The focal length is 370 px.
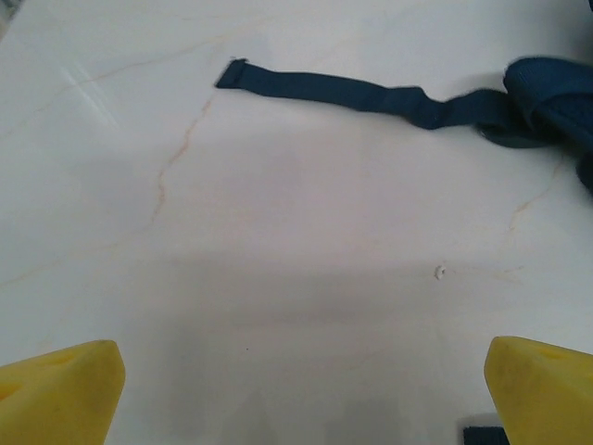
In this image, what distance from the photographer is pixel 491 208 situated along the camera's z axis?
0.563 feet

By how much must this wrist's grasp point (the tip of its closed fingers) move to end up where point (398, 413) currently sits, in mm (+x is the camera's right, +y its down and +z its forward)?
(37, 38, 43)

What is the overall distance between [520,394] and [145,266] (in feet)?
0.534

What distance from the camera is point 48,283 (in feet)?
0.611

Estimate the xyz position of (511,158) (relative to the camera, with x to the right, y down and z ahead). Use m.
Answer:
(0.109, -0.032, 0.183)

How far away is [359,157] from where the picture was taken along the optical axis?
0.647ft

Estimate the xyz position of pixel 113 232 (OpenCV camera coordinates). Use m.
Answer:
(-0.099, 0.006, 0.196)

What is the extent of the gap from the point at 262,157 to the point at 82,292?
0.117 meters

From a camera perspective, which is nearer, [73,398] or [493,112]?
[73,398]

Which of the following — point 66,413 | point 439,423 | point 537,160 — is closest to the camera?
point 66,413

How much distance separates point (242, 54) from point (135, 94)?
0.079 metres

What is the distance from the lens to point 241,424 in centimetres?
14.2

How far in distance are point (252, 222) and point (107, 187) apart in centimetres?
9.4

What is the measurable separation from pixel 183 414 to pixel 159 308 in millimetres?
48

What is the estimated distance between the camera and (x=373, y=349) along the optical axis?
14.9 centimetres

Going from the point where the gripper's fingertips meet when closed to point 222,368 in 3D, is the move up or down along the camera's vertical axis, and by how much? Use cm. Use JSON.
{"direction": "down", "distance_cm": 2.8}

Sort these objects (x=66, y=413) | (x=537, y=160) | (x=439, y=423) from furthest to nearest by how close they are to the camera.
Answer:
1. (x=537, y=160)
2. (x=439, y=423)
3. (x=66, y=413)

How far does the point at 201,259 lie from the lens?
0.591 ft

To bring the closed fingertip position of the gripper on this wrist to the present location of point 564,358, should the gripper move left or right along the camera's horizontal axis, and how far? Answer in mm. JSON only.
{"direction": "right", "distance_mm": 54}

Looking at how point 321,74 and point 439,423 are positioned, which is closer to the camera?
point 439,423

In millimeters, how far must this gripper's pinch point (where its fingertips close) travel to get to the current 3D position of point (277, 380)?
63

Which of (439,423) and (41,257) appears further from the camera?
(41,257)

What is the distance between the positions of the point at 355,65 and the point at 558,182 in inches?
5.29

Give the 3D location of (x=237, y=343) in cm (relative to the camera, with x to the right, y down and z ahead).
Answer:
(-2.6, 5.3, 15.7)

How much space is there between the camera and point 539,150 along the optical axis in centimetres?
18.3

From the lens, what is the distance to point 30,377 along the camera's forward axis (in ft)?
0.235

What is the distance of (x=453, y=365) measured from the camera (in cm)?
14.1
